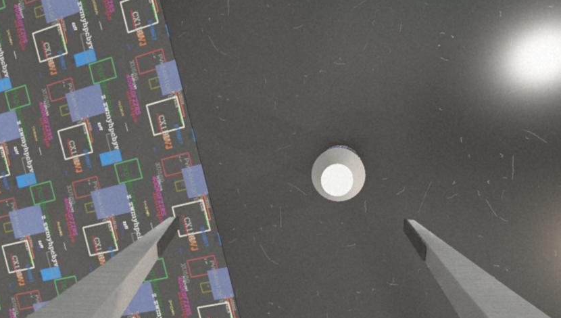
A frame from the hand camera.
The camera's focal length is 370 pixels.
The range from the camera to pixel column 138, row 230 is 1259 mm.
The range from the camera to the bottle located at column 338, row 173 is 357 mm.
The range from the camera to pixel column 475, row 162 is 489 mm.
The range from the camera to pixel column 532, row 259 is 485 mm.
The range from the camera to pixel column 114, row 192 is 1265 mm.
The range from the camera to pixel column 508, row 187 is 484 mm.
